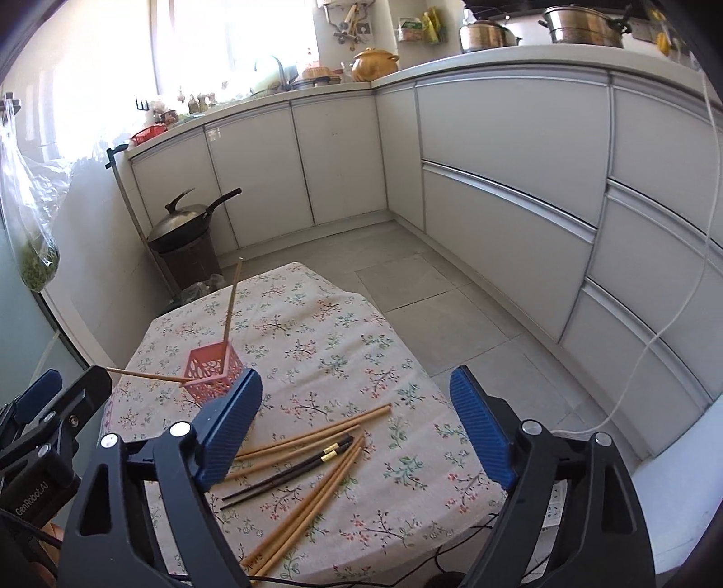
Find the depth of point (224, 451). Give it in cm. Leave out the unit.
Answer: 7.3
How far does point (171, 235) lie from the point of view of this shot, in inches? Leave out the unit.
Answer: 33.9
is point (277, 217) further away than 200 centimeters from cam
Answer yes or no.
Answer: no
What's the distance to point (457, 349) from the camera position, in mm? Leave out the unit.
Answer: 748
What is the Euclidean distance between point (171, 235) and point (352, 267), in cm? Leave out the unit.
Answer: 75.9
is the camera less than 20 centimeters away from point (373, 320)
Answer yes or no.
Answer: no
